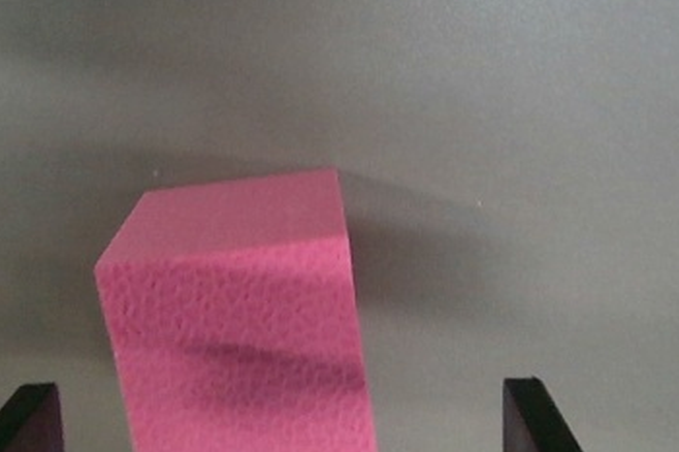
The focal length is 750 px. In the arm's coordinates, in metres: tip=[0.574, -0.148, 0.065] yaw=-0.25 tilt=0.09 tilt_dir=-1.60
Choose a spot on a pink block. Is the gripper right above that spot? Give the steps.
Pink block: at (224, 278)
Spot straight below the gripper: (287, 357)
Error right in the picture ≈ -0.014 m
Error up in the picture ≈ 0.020 m
Picture right, in the arm's axes = (cos(yaw), sin(yaw)) = (cos(-0.25), sin(-0.25)) = (0.969, -0.247)
Picture up, in the arm's axes = (-sin(yaw), cos(yaw)) = (0.247, 0.969)
Move = error right × picture right + error up × picture up = -0.014 × (0.969, -0.247) + 0.020 × (0.247, 0.969) = (-0.009, 0.023) m
New position = tip + move = (0.574, -0.148) + (-0.009, 0.023) = (0.565, -0.125) m
Distance to move = √((-0.009)² + 0.023²) = 0.025 m
Lined up (within 0.02 m)? 0.025 ≥ 0.02, so no
